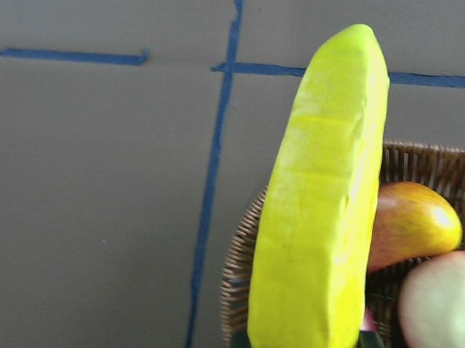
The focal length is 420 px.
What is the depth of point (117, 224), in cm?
39.0
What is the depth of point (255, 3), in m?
0.398
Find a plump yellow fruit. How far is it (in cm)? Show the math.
Pixel: (417, 224)
Endpoints: (398, 182), (417, 256)
Size in the image = √((417 − 398)² + (256 − 182)²) = 76 px
Physical size ≈ 5.0 cm
Depth = focal length × physical size ÷ size in the image = 420 × 5.0 ÷ 76 = 27.6 cm
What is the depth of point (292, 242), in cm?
11.4
